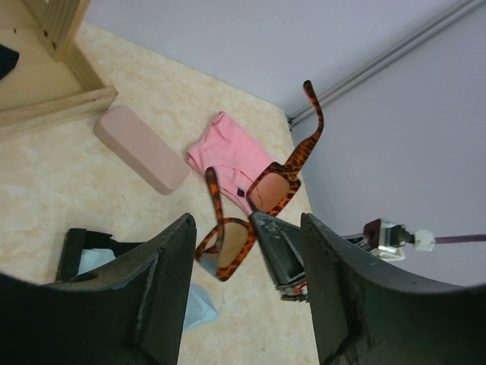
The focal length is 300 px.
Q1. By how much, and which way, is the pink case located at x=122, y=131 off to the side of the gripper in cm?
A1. Something like 20.3 cm to the left.

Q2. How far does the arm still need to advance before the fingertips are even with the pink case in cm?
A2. 28.5 cm more.

